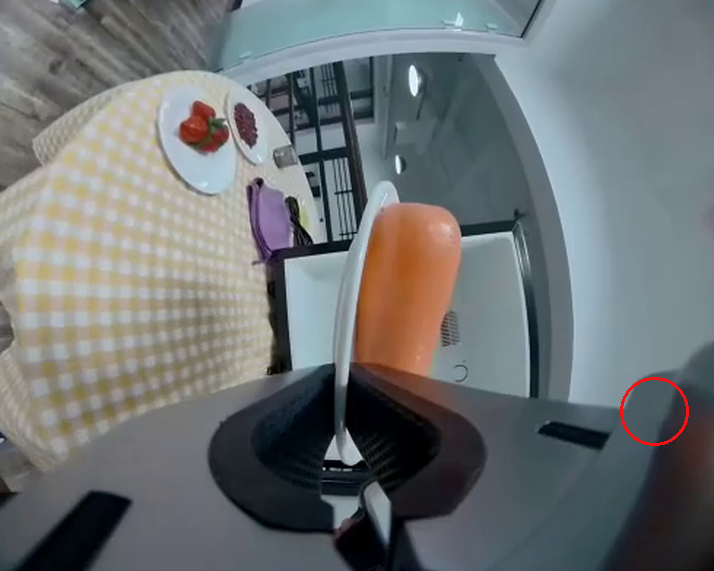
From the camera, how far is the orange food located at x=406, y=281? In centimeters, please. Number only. 9.6
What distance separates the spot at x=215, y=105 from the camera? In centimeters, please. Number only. 22.0
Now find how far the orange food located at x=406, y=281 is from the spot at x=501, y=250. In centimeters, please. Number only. 33.5
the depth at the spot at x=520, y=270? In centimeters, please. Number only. 31.2
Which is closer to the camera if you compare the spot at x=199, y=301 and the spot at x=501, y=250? spot at x=199, y=301
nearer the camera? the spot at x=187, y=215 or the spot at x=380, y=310 spot at x=380, y=310
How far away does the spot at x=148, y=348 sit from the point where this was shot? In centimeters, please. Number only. 14.1
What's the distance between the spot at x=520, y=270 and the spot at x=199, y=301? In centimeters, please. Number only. 44.8
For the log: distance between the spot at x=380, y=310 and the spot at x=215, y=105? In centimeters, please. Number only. 36.5
